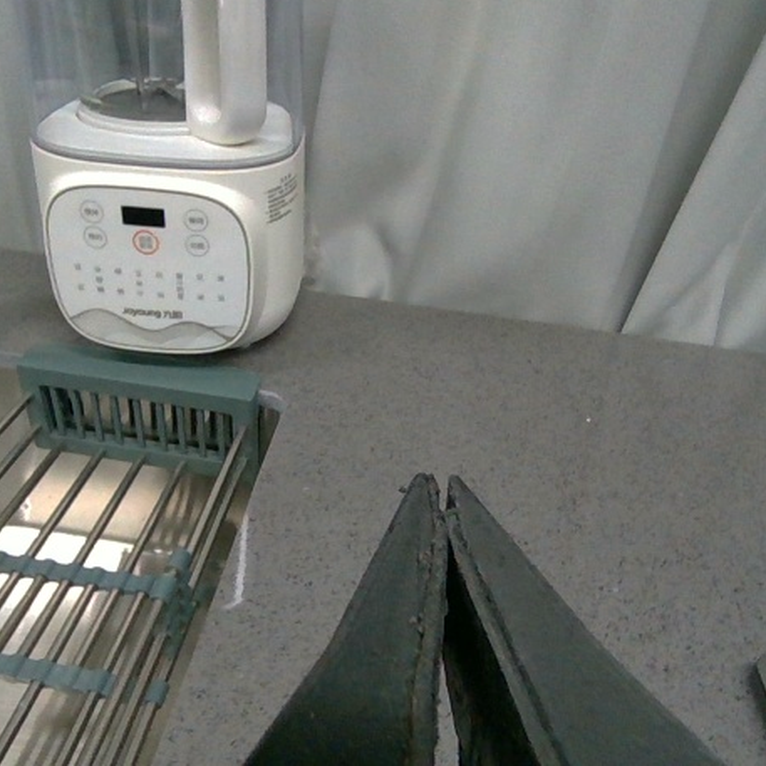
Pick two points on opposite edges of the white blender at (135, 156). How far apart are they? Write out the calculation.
Real span ≈ 19.0 cm
Edges: (34, 158), (302, 154)
Span in the image = √((302 − 34)² + (158 − 154)²) = 268 px
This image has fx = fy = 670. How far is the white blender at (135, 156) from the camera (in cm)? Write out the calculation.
Depth = focal length × real span ÷ span in the image = 670 × 19.0 ÷ 268 = 47.5 cm
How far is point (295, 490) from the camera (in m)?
0.442
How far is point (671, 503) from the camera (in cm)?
46.6
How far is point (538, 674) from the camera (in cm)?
6.2
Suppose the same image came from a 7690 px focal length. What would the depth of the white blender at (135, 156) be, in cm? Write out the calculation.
Depth = focal length × real span ÷ span in the image = 7690 × 19.0 ÷ 268 = 545.2 cm
